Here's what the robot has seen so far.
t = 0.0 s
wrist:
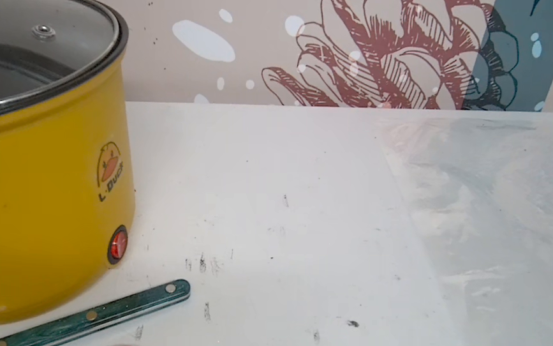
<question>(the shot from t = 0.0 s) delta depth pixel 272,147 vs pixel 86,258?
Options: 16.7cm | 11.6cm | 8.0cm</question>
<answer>16.7cm</answer>
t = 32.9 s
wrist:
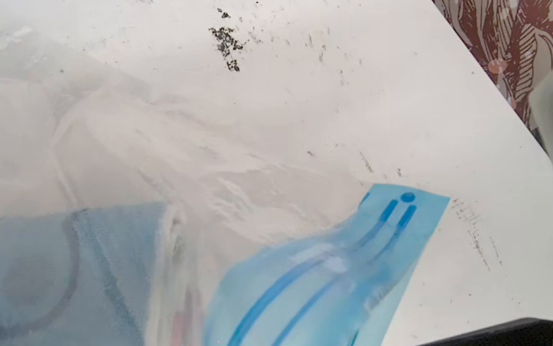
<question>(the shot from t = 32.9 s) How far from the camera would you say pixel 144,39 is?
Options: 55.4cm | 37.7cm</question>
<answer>37.7cm</answer>
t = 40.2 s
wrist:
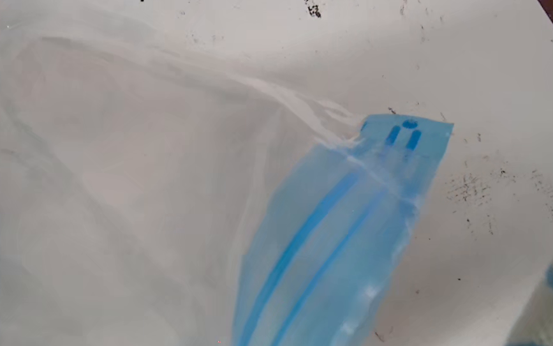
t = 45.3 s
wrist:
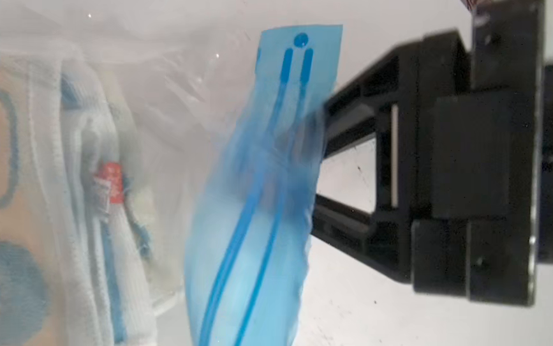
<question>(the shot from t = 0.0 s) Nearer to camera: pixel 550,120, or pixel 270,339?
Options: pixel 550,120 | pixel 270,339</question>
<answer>pixel 270,339</answer>
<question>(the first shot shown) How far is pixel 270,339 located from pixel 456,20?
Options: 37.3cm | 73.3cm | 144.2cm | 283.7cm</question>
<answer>37.3cm</answer>
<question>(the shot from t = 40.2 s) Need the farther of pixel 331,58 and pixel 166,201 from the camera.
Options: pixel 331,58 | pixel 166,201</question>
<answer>pixel 331,58</answer>
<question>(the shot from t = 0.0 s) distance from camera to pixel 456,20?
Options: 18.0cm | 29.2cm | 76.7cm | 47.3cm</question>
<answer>47.3cm</answer>
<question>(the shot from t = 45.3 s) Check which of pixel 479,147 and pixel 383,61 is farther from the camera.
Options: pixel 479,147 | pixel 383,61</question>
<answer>pixel 383,61</answer>
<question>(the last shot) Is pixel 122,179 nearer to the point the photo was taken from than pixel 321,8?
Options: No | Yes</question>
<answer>Yes</answer>
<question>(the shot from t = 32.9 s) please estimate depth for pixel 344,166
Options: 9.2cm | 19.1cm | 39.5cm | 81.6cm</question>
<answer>39.5cm</answer>
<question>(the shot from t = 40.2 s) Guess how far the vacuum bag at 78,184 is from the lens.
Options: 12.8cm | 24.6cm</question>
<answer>24.6cm</answer>
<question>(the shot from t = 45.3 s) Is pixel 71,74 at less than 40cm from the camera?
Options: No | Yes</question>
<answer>Yes</answer>
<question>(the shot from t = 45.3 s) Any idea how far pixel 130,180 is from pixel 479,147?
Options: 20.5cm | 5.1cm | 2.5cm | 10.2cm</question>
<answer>20.5cm</answer>
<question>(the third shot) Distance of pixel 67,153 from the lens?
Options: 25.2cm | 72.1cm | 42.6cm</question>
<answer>25.2cm</answer>
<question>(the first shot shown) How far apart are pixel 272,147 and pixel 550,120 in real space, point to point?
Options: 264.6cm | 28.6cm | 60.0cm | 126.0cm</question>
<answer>28.6cm</answer>
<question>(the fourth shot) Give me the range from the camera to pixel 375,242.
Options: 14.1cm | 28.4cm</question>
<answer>14.1cm</answer>
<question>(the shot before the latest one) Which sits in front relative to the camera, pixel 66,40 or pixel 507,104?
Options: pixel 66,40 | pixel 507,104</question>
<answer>pixel 66,40</answer>
